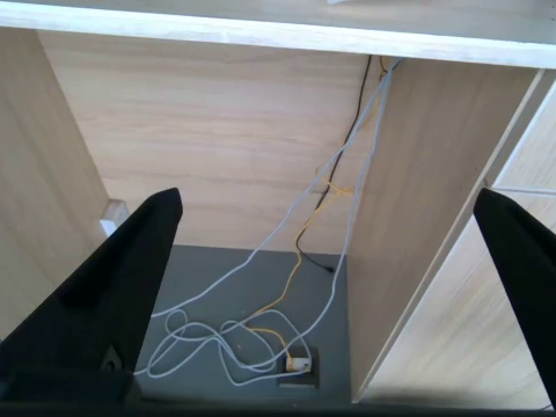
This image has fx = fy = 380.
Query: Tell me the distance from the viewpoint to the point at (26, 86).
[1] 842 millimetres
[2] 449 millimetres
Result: 1
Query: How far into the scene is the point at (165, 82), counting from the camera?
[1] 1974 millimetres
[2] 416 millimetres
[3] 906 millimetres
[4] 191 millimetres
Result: 3
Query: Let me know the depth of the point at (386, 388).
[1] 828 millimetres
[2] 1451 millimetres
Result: 1
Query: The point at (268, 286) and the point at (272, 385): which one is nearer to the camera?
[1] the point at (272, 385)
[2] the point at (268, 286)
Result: 1
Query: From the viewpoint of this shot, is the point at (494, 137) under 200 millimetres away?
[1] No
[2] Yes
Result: 1
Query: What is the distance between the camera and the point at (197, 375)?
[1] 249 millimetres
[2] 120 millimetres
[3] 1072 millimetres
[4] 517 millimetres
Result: 3
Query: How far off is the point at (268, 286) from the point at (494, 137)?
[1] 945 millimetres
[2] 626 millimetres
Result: 1
